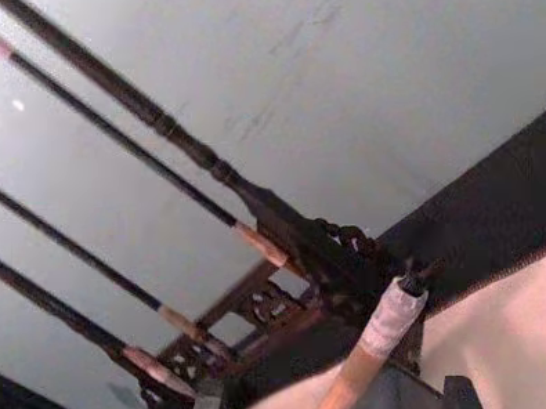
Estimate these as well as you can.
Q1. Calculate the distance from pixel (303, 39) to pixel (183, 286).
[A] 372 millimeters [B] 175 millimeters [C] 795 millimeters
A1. A

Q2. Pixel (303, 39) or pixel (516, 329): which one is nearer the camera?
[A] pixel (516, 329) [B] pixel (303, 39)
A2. A

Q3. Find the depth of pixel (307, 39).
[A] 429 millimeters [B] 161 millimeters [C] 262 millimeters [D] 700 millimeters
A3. A

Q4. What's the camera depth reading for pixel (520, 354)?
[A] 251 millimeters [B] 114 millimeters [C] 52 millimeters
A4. A

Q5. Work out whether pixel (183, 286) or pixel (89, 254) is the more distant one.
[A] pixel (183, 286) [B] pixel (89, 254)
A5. A

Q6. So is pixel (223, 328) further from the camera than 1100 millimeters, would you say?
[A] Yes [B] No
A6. B

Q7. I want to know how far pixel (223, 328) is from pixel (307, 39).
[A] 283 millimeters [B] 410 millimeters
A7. B

